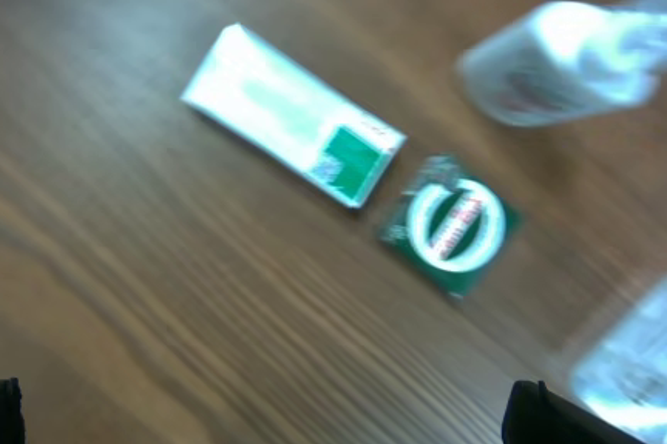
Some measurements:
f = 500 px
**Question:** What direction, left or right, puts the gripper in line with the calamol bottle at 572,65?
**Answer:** right

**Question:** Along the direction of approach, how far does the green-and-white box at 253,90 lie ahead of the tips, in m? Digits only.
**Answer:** 0.223

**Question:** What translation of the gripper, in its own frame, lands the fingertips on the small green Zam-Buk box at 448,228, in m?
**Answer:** 0.109 to the right, 0.059 down, 0.197 forward

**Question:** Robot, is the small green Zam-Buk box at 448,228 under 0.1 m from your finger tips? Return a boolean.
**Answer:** False

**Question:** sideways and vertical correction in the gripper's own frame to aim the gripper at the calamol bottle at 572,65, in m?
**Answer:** 0.139 to the right, 0.040 up

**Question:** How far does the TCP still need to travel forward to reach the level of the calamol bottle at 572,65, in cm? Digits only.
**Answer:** 16.4

